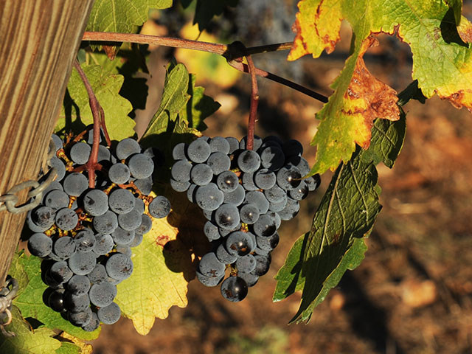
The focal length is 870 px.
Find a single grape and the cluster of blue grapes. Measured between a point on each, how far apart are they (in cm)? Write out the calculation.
Single grape: pixel (234, 289), depth ≈ 45.1 cm
Cluster of blue grapes: pixel (93, 226), depth ≈ 42.9 cm
Difference across the image ≈ 7.7 cm
Depth difference = 45.1 − 42.9 = 2.2 cm
Straight-line distance = √(difference across the image² + depth difference²) = √(7.7² + 2.2²) = 8.0 cm
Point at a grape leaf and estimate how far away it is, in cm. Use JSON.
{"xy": [340, 223], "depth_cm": 45.5}
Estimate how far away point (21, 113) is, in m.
0.36
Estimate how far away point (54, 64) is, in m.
0.36
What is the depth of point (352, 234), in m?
0.44
